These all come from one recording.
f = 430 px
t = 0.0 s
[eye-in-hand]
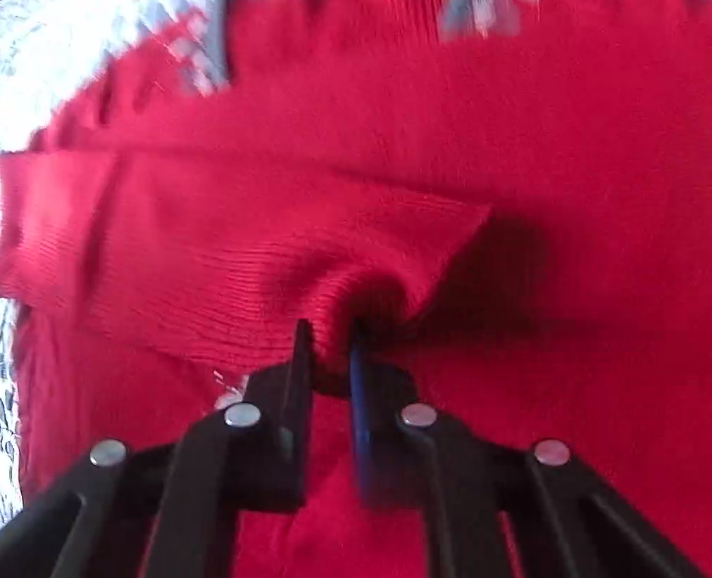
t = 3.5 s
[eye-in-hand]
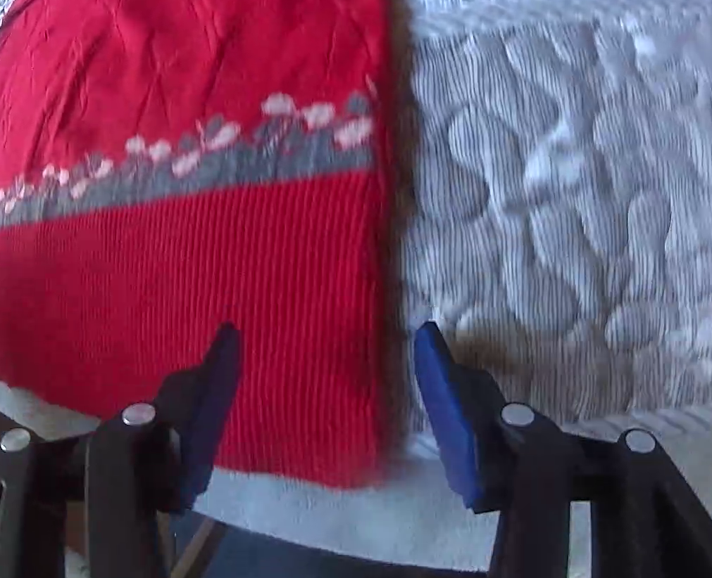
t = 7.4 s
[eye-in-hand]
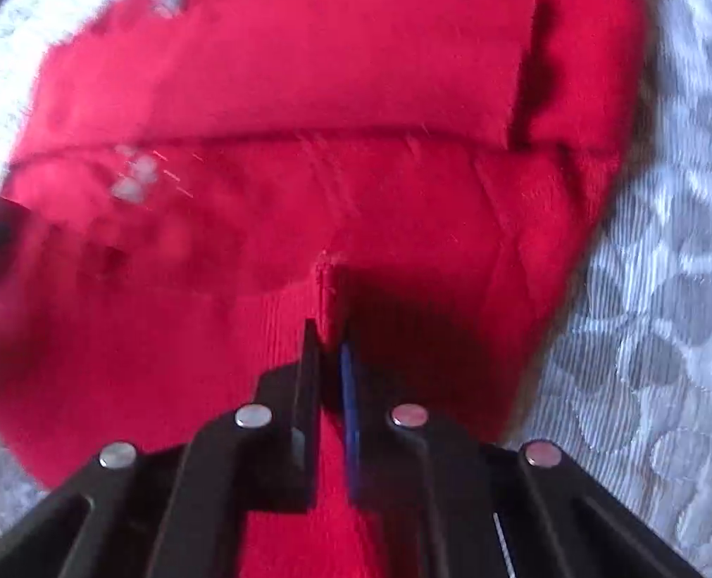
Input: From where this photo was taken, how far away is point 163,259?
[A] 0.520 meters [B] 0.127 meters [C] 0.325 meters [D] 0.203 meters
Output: [D]
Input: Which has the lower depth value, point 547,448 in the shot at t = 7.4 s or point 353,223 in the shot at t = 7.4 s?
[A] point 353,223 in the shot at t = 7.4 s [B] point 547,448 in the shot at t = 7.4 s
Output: [B]
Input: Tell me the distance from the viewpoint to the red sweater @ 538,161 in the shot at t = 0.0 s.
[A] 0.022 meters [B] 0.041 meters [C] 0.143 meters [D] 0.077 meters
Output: [C]
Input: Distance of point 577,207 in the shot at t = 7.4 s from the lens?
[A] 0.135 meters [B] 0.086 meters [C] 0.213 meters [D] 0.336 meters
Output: [A]
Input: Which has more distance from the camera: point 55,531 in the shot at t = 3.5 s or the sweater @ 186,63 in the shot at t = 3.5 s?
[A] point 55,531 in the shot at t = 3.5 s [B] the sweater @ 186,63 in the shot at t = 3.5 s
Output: [B]
